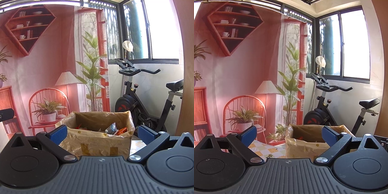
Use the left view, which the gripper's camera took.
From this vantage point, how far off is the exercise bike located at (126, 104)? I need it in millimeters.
1412 mm from the camera.
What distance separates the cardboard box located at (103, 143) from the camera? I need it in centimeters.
36.3 cm from the camera.
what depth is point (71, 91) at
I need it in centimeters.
That's 107.9 cm.
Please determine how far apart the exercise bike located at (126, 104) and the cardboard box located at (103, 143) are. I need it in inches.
About 43.7 in, straight-line.
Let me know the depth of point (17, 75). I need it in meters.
About 0.785 m.
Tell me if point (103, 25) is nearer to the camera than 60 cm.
nope
